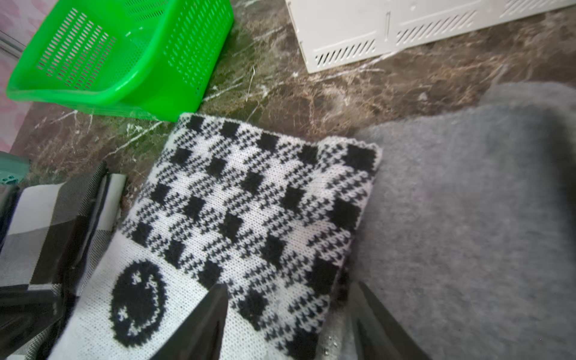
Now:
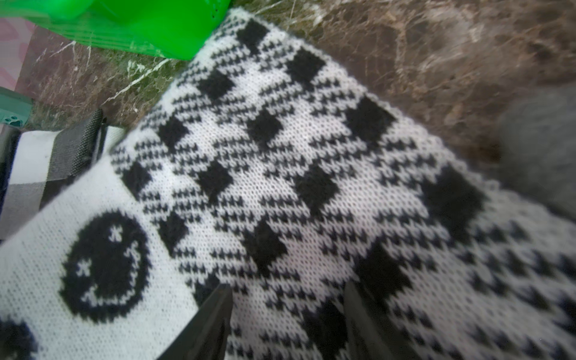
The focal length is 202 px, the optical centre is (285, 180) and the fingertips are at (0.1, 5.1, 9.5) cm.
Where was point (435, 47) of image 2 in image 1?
[329, 108]
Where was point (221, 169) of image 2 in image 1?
[196, 199]
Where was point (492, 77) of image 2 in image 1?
[356, 123]
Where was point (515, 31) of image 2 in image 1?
[364, 100]
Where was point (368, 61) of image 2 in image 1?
[294, 117]
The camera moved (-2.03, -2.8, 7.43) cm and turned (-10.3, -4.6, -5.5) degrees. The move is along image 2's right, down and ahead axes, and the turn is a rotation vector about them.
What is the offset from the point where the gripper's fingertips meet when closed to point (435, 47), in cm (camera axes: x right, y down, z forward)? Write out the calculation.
Same point in image 1: (329, 108)
Lens distortion: small
With the camera's turn undone = (329, 108) rotated by (10.3, 4.6, 5.5) degrees = (360, 68)
Disparity in x = 360 - 435 = -75 px
Pixels from centre = 360 - 285 = 75 px
Depth = (focal length * move right - pixels from centre * move ahead) / disparity = (202 * (-2.03) - 75 * 7.43) / (-75) = (-410.06 - 557.25) / (-75) = -967.31 / (-75) = 12.9 cm
Right of the camera ~ 9.6 cm
Down from the camera ~ -8.0 cm
From the fingertips = (right, down, depth) - fingertips = (9.6, -8.0, 12.9) - (0.1, 5.1, 9.5) = (9.5, -13.1, 3.4) cm
Would the fingertips close on that exact spot? no
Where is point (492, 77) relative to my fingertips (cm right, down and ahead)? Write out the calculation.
Same point in image 1: (356, 123)
Lens distortion: small
With the camera's turn undone = (356, 123) rotated by (10.3, 4.6, 5.5) degrees = (388, 87)
Disparity in x = 388 - 492 = -104 px
Pixels from centre = 388 - 285 = 103 px
Depth = (focal length * move right - pixels from centre * move ahead) / disparity = (202 * (-2.03) - 103 * 7.43) / (-104) = (-410.06 - 765.29) / (-104) = -1175.35 / (-104) = 11.3 cm
Right of the camera ~ 11.6 cm
Down from the camera ~ -5.4 cm
From the fingertips = (right, down, depth) - fingertips = (11.6, -5.4, 11.3) - (0.1, 5.1, 9.5) = (11.5, -10.5, 1.8) cm
Would the fingertips close on that exact spot? no
